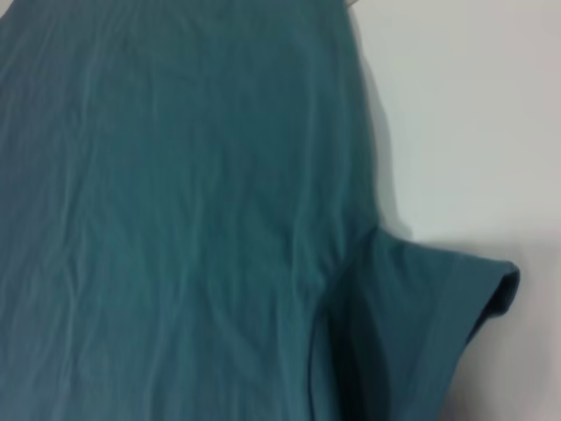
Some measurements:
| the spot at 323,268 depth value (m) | 0.269 |
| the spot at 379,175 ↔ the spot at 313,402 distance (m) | 0.114 |
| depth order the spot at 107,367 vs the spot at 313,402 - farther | spot at 107,367 |
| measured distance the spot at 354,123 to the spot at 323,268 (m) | 0.082 |
